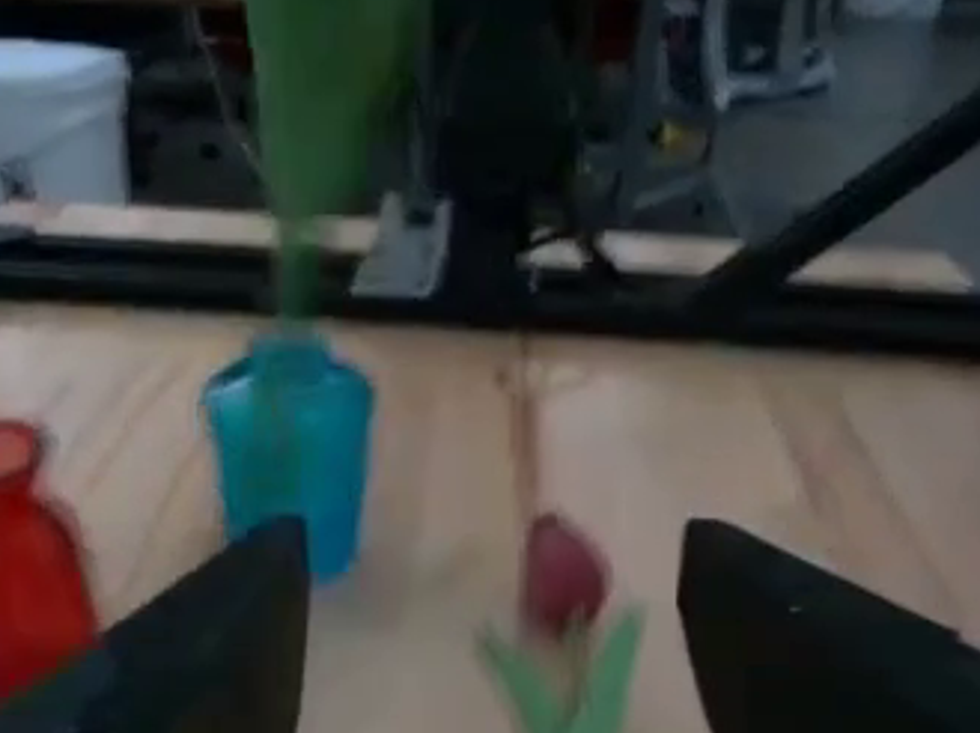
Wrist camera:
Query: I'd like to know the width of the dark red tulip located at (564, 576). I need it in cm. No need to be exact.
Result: 3 centimetres
